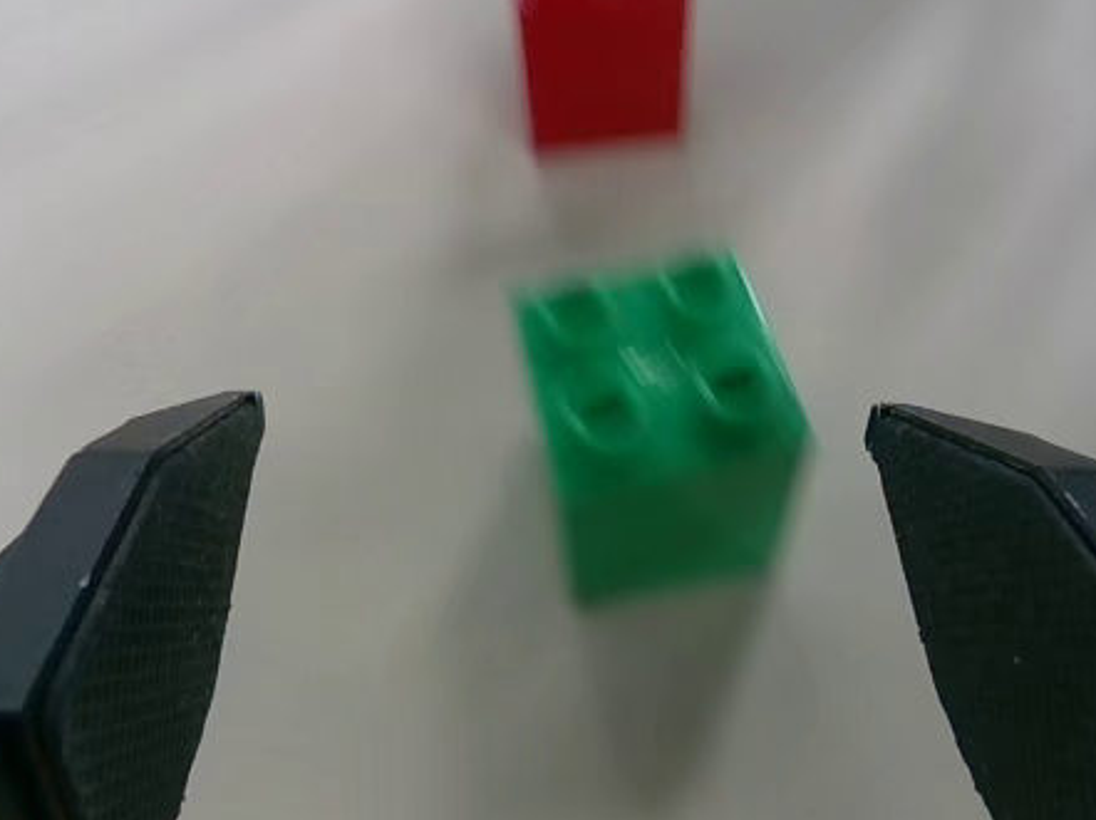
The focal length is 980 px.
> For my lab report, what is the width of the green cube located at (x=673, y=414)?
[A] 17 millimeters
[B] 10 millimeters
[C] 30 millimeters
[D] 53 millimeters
[C] 30 millimeters
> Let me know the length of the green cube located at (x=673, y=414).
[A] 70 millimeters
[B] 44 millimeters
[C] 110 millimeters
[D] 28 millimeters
[B] 44 millimeters
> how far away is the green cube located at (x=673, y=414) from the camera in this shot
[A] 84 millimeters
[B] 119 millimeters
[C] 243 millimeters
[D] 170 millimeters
[B] 119 millimeters
